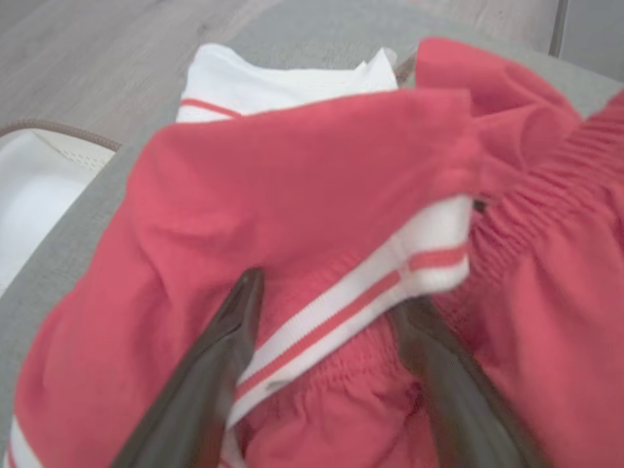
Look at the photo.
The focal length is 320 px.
So how far away from us is the point at x=209, y=403 in this picture?
(A) 2.5 in
(B) 12.1 in
(C) 1.2 in
(D) 5.5 in
A

How far from the camera would you say the point at x=110, y=112 is?
(A) 27.3 in
(B) 47.0 in
A

Tell me if the point at x=368, y=25 is beyond 18 in from the camera.
(A) Yes
(B) No
B

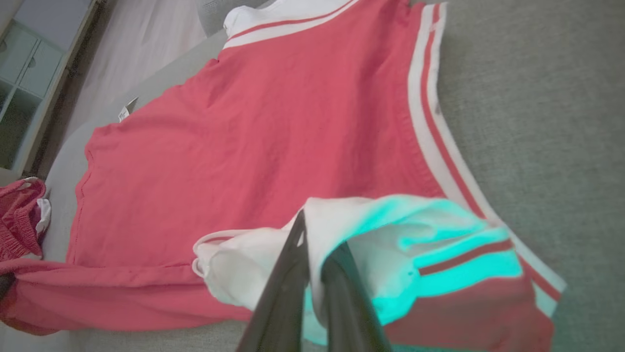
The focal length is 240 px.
So how far away from us is the point at x=153, y=187 in this picture?
(A) 22.5 in
(B) 14.3 in
(C) 5.8 in
(D) 9.1 in
D

How far from the camera would you say the point at x=281, y=51 is?
(A) 7.7 in
(B) 3.8 in
A

Tell me if the point at x=364, y=43 is beyond 3.3 in from the camera.
(A) No
(B) Yes
B

